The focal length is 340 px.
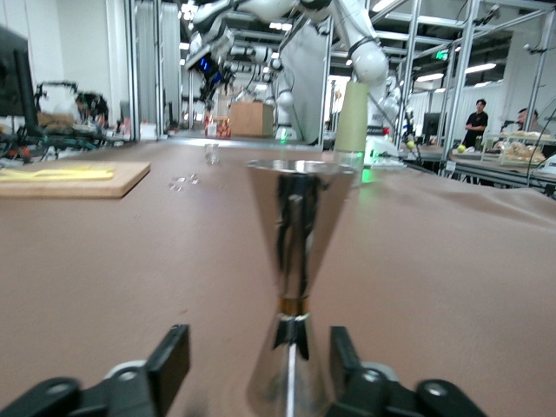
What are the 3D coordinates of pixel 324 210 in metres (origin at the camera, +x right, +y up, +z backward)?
(0.017, 0.001, -0.133)

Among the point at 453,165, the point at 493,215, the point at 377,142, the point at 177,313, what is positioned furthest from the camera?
the point at 453,165

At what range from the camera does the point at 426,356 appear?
0.664 ft

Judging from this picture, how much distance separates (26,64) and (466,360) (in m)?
1.684

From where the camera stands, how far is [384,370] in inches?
4.87

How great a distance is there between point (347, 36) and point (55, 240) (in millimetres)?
1017

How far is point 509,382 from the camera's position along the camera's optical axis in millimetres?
184

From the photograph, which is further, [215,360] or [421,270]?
[421,270]

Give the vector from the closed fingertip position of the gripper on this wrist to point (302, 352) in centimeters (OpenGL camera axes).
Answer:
(2.1, -0.7, 0.0)

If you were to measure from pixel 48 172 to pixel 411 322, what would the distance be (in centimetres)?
63.0

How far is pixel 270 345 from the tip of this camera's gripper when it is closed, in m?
0.014

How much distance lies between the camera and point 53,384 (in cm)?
10.2

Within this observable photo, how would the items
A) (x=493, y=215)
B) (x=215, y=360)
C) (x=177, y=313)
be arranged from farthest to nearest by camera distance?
(x=493, y=215) → (x=177, y=313) → (x=215, y=360)

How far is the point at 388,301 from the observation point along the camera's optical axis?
0.267m

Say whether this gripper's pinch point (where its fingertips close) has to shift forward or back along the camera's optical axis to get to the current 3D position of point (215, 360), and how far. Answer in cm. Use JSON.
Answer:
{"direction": "forward", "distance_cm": 2.3}

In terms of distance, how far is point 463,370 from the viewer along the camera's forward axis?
192 mm

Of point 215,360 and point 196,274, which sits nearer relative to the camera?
point 215,360

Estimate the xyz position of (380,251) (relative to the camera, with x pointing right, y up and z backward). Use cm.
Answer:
(11.3, -4.5, -38.3)

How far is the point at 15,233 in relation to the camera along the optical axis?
1.200 feet

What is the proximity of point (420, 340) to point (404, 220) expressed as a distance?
0.336m

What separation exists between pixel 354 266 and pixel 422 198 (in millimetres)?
449

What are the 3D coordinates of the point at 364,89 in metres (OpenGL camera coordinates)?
(0.184, 0.270, -0.739)

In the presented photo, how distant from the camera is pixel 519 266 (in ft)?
1.179

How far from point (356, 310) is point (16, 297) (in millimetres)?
247

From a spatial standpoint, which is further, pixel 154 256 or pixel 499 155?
pixel 499 155

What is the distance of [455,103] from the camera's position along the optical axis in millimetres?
1939

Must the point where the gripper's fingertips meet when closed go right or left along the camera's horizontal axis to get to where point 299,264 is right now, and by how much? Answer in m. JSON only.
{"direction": "right", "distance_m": 0.018}
